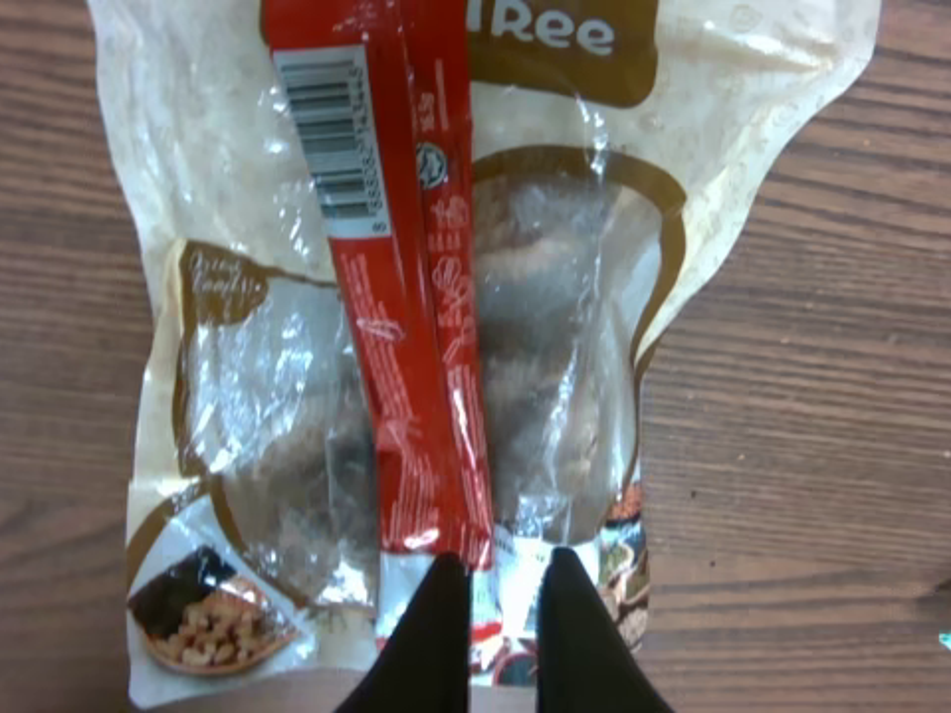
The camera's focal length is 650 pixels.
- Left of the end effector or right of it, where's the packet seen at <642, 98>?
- right
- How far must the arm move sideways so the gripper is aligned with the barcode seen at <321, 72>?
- left: 2.9 cm
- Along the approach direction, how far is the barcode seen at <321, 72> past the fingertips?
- around 4.9 cm
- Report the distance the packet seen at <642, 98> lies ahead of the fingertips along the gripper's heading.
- around 5.5 cm
